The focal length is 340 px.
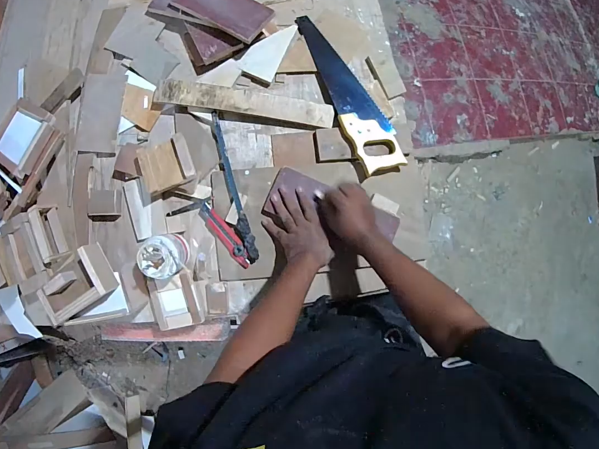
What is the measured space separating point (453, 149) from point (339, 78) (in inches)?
36.16

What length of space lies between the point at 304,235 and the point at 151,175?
0.32m

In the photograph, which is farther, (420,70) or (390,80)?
(420,70)

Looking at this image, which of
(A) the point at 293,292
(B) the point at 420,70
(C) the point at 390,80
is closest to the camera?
(A) the point at 293,292

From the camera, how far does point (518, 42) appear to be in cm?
137.9

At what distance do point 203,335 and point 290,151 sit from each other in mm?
477

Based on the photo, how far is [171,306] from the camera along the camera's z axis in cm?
97.3

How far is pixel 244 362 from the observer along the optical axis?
1.311 feet

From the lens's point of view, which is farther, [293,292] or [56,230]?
[56,230]

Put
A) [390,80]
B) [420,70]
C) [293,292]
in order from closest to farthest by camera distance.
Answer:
1. [293,292]
2. [390,80]
3. [420,70]

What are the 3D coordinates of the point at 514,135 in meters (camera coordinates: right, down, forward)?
(1.059, -0.428, 1.396)

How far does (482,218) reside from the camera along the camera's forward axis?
1.52 meters

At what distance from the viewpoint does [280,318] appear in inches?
18.86

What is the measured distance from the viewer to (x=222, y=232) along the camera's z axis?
682 millimetres

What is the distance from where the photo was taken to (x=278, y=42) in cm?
68.2

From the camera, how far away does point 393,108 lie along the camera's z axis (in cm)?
71.8

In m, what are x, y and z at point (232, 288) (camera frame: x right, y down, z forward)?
(-0.143, 0.137, 0.715)

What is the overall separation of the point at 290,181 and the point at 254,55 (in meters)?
0.30

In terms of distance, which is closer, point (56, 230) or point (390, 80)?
point (56, 230)

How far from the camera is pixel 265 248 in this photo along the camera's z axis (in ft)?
2.28

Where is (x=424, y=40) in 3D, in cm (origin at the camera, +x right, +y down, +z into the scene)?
(58.5, -85.4, 135.2)

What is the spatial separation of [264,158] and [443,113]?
101.6 cm

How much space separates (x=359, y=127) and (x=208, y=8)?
16.39 inches
